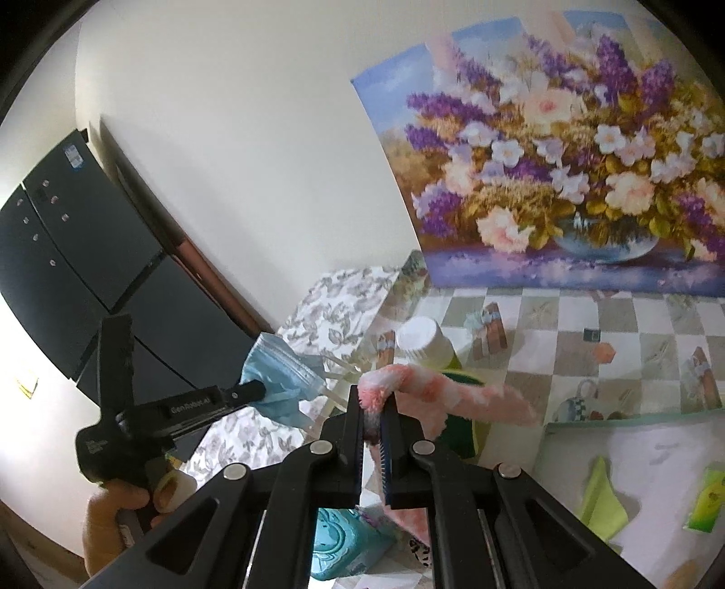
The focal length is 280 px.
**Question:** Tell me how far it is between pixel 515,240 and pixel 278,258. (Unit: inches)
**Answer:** 30.2 inches

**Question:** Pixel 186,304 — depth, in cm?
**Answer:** 120.8 centimeters

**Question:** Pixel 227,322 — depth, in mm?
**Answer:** 1388 millimeters

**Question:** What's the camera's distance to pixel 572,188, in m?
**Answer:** 0.256 meters

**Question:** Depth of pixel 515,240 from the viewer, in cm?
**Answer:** 35.5 centimeters

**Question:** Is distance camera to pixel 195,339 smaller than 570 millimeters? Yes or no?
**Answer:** No

